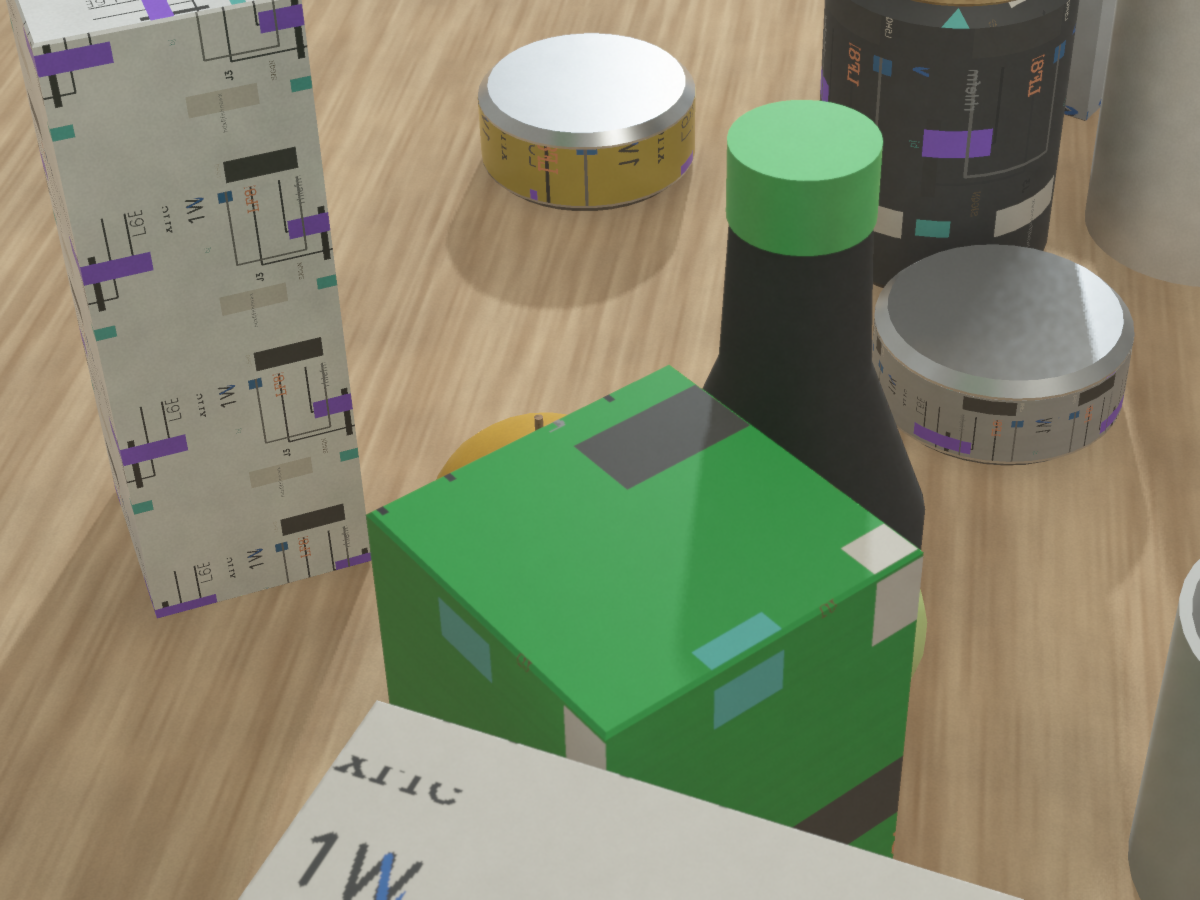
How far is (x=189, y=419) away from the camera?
1.965ft

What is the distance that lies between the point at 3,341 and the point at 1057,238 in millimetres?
389

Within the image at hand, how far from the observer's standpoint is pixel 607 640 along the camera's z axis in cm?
35.0

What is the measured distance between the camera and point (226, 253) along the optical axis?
571mm

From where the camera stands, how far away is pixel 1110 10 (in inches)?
32.59

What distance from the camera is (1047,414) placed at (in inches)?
26.32

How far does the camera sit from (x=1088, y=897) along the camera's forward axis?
550mm

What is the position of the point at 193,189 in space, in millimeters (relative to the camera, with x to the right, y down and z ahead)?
(-108, -69, 555)

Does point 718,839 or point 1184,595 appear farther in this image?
point 1184,595

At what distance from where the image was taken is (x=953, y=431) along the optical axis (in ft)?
2.226

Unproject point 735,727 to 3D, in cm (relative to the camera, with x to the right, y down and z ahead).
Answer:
(2.3, 4.7, 35.6)

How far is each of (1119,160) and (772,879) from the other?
0.516m

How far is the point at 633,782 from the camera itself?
12.07 inches

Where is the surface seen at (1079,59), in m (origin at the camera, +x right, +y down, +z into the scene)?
(0.191, -0.156, 0.837)

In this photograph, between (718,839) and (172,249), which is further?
(172,249)

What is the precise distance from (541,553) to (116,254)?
236 millimetres

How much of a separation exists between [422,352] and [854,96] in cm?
17.5

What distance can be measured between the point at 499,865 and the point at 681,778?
0.213 ft

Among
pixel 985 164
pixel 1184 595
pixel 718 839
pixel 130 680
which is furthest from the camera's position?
pixel 985 164

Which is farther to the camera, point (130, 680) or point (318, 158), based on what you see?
point (130, 680)

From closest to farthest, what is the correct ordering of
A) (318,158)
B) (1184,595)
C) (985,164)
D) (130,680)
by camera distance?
1. (1184,595)
2. (318,158)
3. (130,680)
4. (985,164)

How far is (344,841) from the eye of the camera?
0.982ft

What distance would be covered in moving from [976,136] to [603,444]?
361 mm
